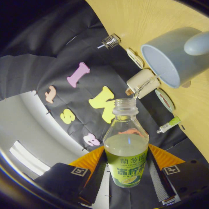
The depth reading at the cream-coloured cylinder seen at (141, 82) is 42.2 cm.
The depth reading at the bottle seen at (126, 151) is 9.3 cm.
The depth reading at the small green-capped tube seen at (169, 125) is 52.3 cm.
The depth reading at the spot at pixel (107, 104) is 87.7 cm.
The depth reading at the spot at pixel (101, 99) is 88.1 cm.
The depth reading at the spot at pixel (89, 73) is 83.5 cm.
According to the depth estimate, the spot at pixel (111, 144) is 10.3 cm from the camera.
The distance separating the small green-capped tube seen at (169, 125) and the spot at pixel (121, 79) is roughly 56.5 cm.
